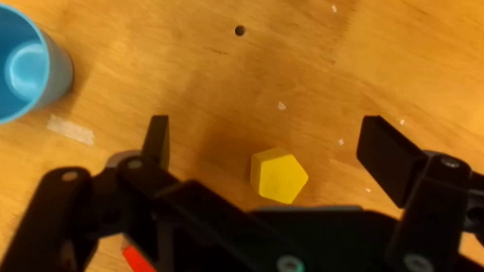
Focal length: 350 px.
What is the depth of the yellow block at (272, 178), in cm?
27.6
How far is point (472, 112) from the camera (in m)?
0.326
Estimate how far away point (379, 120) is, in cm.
15.2
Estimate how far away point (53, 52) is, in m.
0.236
